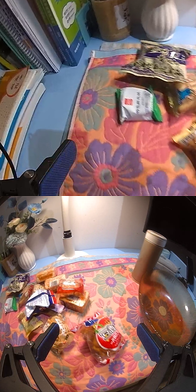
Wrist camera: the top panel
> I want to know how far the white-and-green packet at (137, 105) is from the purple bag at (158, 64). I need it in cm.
About 7.8 cm, straight-line.
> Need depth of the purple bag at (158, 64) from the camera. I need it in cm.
I'd say 23.2 cm.
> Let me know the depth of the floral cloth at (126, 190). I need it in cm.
Its depth is about 18.3 cm.
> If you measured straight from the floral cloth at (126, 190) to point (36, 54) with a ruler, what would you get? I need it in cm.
They're about 34.0 cm apart.
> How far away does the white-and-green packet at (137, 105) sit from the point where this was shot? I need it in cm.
23.0 cm or so.
